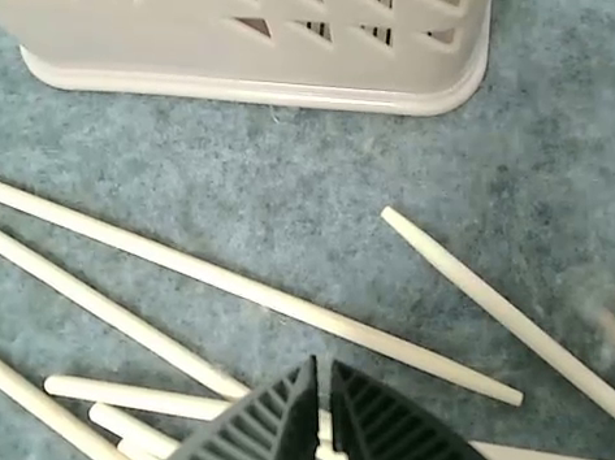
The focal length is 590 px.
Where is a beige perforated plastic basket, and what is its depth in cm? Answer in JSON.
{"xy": [256, 50], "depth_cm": 16.0}
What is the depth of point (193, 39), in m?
0.16
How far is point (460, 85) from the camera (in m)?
0.17
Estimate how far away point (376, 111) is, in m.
0.18
